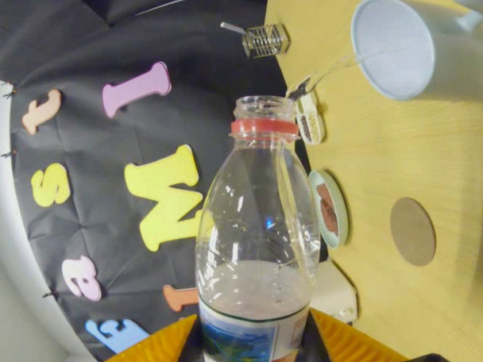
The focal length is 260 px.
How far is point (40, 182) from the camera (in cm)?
96.2
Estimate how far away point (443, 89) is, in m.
0.09
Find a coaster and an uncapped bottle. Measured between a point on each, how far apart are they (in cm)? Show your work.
Coaster: pixel (413, 231), depth ≈ 33.0 cm
Uncapped bottle: pixel (256, 249), depth ≈ 10.5 cm
Offset in the image plane ≈ 24.2 cm
Depth offset = 33.0 - 10.5 = 22.5 cm
Distance = √(offset in the image plane² + depth offset²) = √(24.2² + 22.5²) = 33.0 cm
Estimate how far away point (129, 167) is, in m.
0.90
